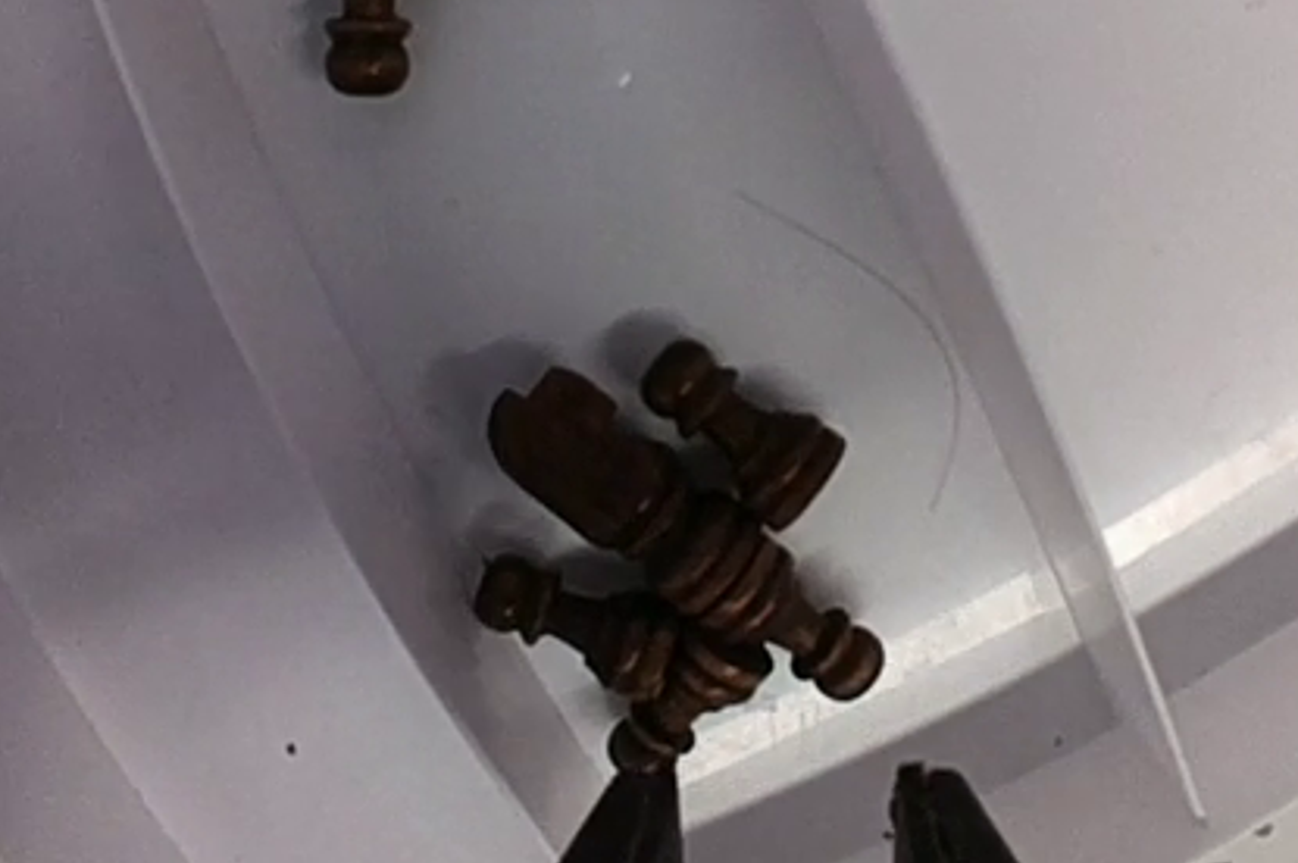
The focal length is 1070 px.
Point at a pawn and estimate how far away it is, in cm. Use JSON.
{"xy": [783, 458], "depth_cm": 13.9}
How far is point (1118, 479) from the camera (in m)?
0.16
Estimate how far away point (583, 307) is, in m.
0.14
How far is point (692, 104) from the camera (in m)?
0.14
